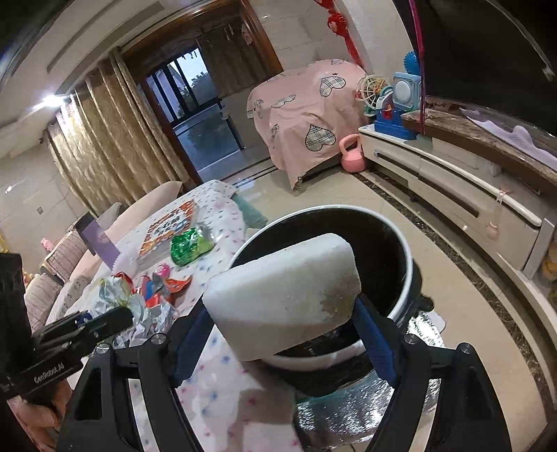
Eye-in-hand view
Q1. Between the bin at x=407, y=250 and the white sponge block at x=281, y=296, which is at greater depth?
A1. The bin.

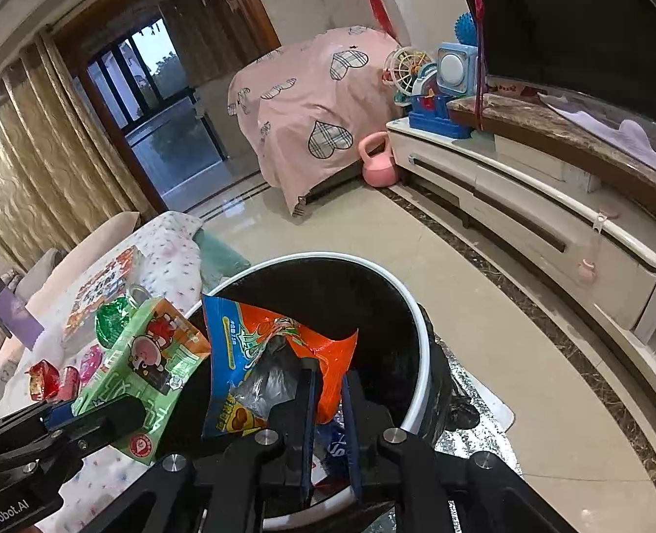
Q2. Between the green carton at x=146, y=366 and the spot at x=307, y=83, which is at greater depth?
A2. The spot at x=307, y=83.

